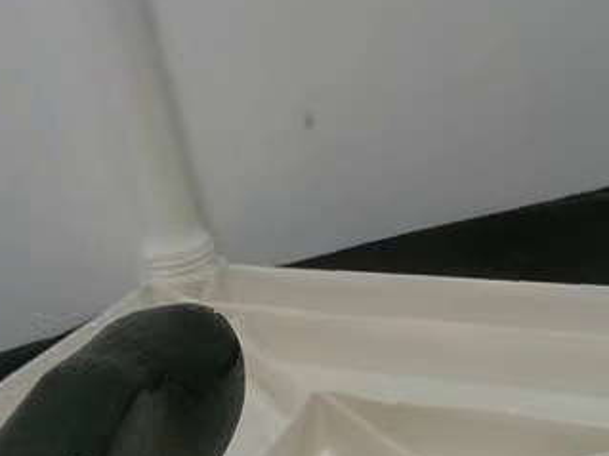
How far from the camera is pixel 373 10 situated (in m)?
0.550

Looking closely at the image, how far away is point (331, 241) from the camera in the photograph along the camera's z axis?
0.590 meters

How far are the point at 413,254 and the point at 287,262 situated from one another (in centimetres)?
9.4

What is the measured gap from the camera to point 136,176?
527 millimetres

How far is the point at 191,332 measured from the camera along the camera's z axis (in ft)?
0.301

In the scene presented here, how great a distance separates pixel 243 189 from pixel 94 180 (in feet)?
0.324

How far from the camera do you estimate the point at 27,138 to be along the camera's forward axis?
510 millimetres

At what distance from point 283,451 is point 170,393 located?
9.86 inches

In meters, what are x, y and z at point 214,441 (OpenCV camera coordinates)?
(-0.011, 0.026, 0.094)

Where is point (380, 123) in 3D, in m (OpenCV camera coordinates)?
(0.057, -0.077, 0.575)

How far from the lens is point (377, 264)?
0.558 metres

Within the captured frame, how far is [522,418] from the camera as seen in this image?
0.309 m

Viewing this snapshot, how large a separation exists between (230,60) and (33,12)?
11.9 centimetres

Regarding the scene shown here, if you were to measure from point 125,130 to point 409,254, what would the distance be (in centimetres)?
21.1

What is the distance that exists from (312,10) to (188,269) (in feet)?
0.638

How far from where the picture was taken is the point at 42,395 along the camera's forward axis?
73 mm

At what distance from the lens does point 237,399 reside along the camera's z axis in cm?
10.1

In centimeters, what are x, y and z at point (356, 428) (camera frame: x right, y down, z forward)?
(2.2, 8.6, 33.0)
